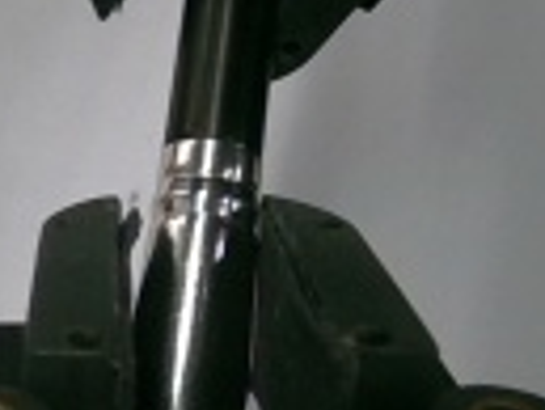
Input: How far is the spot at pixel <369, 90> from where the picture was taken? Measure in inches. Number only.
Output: 9.0
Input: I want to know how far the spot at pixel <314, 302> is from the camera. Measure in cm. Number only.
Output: 8.0
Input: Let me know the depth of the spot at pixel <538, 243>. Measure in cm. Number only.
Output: 22.2
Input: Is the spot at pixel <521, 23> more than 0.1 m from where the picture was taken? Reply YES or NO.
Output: YES
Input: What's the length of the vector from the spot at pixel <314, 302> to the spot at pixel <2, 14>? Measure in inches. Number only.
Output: 6.6
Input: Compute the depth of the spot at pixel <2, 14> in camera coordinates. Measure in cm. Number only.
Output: 22.1
